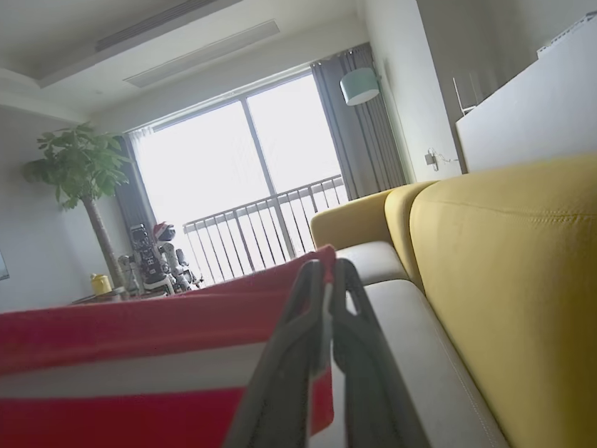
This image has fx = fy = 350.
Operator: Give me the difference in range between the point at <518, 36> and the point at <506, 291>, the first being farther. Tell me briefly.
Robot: About 0.9 m.
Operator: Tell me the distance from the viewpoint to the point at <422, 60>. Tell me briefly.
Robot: Looks like 1.7 m.
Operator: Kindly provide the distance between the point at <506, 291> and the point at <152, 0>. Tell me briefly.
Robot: 3.2 m
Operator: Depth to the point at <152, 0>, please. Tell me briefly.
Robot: It's roughly 2.8 m from the lens.
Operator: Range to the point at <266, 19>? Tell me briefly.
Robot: The point at <266, 19> sits about 3.2 m away.
